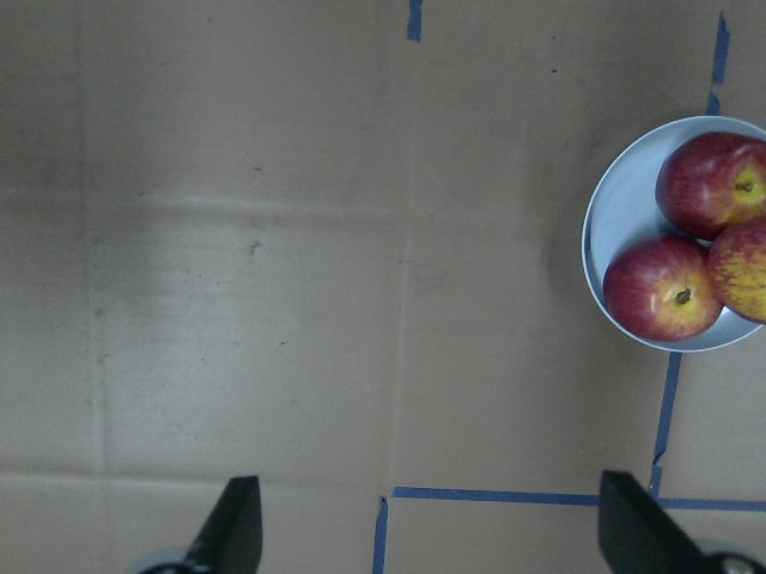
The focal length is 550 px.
Question: How far up or down in the gripper frame must the TCP shift to be aligned with the apple near <658, 286>?
A. down: 0.038 m
B. up: 0.038 m
Answer: B

Question: Looking down from my wrist, is the apple near <658, 286> off to my left?
A. Yes
B. No
Answer: B

Question: Along the approach axis only, how far from the fingertips to the apple near <658, 286>?
A. 0.348 m
B. 0.229 m
Answer: B

